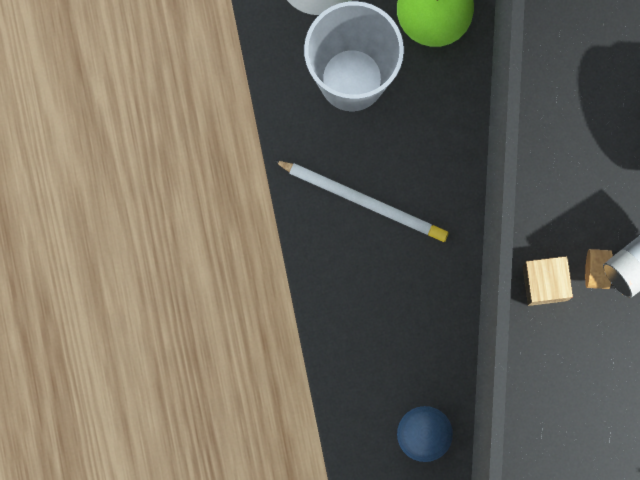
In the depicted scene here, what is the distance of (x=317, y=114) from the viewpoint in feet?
5.235

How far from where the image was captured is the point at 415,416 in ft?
5.014

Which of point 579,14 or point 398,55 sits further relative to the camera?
point 579,14

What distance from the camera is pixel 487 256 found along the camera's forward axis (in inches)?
60.22

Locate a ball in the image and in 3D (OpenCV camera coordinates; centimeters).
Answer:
(424,434), at (7.9, 14.8, 152.0)

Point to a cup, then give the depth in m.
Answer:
(353, 54), 1.598 m

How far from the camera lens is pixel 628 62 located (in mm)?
1598

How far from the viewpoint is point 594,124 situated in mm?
1591

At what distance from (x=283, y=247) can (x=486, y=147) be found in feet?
0.591

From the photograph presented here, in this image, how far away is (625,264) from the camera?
149.9 cm

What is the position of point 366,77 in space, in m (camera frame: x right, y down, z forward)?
(0.037, -0.130, 1.595)

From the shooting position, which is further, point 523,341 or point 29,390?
point 29,390

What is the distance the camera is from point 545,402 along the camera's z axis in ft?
5.128

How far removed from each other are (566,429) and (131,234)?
39.20 inches

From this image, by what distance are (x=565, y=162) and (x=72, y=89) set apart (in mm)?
1024

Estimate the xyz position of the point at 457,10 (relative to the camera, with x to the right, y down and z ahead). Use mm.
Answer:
(107, -178, 1553)

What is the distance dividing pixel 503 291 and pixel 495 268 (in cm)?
4.2

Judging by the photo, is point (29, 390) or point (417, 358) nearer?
point (417, 358)

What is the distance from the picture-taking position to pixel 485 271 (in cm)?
154.1
